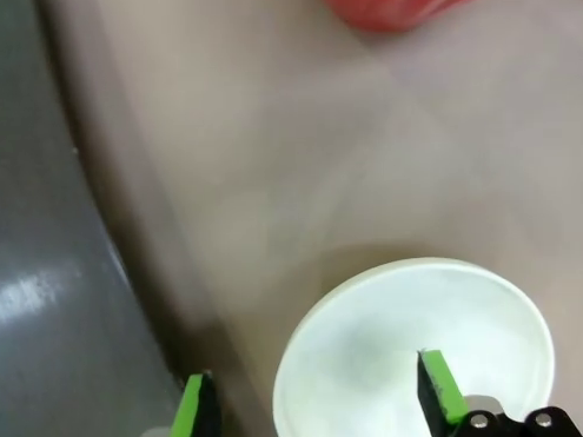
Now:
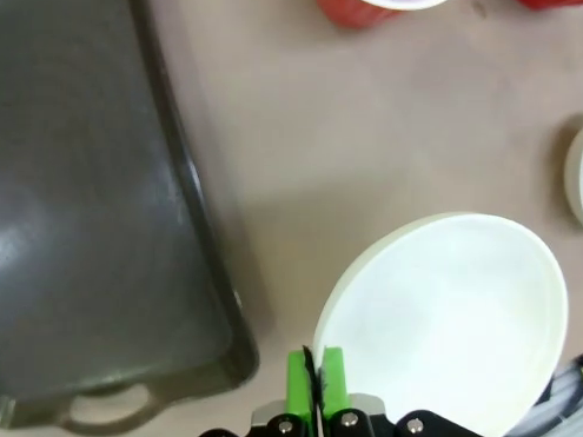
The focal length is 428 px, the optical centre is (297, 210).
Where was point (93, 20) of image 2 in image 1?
[2, 77]
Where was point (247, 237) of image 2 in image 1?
[250, 378]
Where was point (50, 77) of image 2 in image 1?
out of view
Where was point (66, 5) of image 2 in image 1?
out of view
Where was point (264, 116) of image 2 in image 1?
[253, 197]
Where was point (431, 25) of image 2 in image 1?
[512, 15]
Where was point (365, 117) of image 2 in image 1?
[421, 182]
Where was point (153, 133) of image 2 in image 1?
[94, 237]
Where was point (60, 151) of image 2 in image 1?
out of view
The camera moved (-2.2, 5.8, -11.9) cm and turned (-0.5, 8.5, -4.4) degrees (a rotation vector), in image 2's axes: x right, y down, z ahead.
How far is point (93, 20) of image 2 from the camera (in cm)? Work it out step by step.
Match in image 1: (2, 77)
Lens distortion: too large to triangulate
Depth ≈ 27.6 cm
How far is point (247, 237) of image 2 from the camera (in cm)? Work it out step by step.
Match in image 1: (250, 378)
Lens distortion: too large to triangulate
Depth ≈ 31.3 cm
